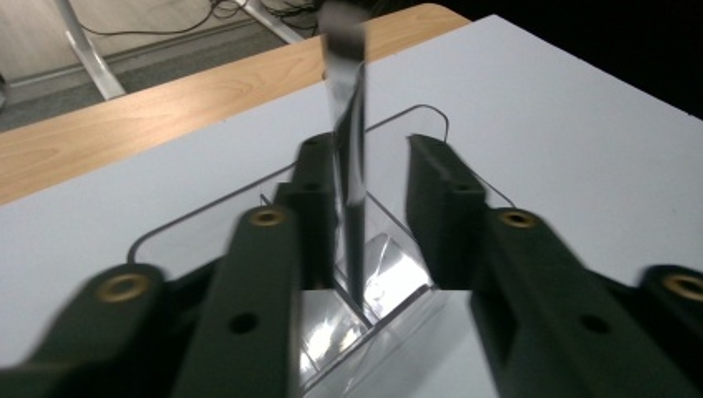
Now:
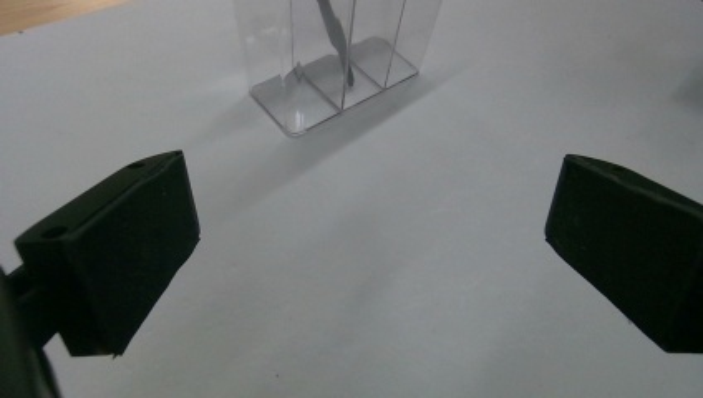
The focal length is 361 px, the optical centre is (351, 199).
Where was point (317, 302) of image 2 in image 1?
out of view
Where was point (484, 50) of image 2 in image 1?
hidden
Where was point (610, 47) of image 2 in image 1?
[679, 228]
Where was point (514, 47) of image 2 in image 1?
[563, 236]
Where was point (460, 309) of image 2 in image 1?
out of view
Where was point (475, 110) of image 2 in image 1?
hidden
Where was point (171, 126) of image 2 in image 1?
out of view
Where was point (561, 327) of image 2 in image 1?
out of view
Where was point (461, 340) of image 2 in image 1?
out of view
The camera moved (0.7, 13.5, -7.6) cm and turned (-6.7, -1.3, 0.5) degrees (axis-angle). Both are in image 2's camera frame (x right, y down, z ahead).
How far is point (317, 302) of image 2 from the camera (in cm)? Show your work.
In image 1: out of view, so can't triangulate
Estimated depth ≈ 18.6 cm
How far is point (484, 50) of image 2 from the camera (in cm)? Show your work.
In image 1: hidden, so can't triangulate
Estimated depth ≈ 32.0 cm
